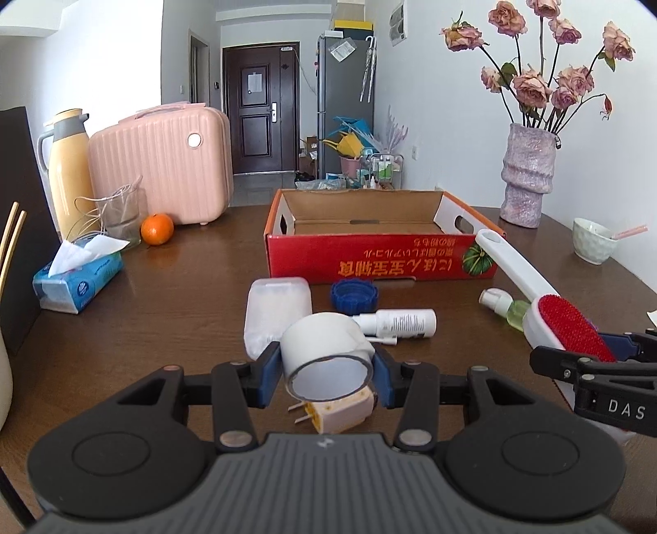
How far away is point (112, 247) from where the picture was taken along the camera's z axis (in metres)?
0.380

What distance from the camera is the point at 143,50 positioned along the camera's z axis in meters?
1.821

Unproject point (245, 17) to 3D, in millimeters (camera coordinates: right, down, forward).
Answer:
(-1193, -3750, 3189)

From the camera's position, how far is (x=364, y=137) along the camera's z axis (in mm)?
2363

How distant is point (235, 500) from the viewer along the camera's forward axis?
41mm

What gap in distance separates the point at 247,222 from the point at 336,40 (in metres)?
2.850

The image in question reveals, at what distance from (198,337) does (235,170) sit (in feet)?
15.884

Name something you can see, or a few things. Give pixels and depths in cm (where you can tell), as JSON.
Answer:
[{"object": "glass", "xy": [121, 218]}, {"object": "yellow thermos", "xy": [68, 169]}, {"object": "pink case", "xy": [164, 164], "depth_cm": 50.5}, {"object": "tissue pack", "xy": [78, 279], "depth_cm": 32.2}, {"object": "beige plug adapter", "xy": [341, 413], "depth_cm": 20.1}, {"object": "white bowl", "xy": [593, 247]}]

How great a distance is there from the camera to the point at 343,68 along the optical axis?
256.3cm

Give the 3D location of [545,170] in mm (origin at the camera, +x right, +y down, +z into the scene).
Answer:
(497, -236, 541)

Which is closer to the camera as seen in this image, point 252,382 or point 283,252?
point 252,382

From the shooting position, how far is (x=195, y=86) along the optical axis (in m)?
3.095

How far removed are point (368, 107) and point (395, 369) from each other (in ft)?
10.560

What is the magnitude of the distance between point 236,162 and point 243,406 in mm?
5048

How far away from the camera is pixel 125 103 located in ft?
6.683

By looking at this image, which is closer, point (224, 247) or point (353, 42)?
point (224, 247)

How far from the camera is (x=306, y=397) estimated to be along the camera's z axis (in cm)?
13.8
